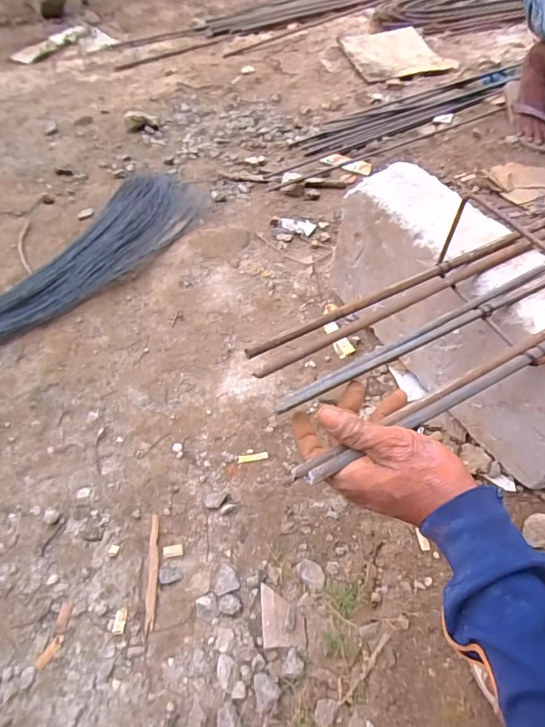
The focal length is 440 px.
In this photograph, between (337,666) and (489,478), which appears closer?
(337,666)

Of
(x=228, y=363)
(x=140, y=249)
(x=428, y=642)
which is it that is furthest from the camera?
(x=140, y=249)

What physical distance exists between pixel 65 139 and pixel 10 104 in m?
0.293

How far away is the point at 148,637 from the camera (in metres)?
0.432

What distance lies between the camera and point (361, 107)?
105.7 cm

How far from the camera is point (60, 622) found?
0.441m

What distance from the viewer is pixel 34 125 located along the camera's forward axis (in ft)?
3.394

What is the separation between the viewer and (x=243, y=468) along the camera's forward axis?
21.17 inches

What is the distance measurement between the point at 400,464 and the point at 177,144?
927 mm

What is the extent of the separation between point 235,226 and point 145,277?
0.639ft

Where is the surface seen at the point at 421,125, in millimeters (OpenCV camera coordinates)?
(340, -542, 1002)

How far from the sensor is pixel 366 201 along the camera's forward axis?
0.537 m

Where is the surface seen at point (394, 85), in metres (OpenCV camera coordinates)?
(0.319, -0.724, 1.147)

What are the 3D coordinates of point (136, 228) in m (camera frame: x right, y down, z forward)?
(-0.240, -0.238, 0.774)

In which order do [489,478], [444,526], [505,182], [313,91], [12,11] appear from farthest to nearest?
[12,11] → [313,91] → [505,182] → [489,478] → [444,526]

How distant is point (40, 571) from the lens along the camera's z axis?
1.542ft

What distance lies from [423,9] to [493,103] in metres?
0.593

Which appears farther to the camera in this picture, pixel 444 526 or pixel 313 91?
pixel 313 91

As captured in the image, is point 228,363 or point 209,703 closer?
point 209,703

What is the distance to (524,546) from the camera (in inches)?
10.66

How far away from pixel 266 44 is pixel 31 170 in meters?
0.826

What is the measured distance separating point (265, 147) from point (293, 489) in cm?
77.4

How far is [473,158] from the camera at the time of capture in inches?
36.91
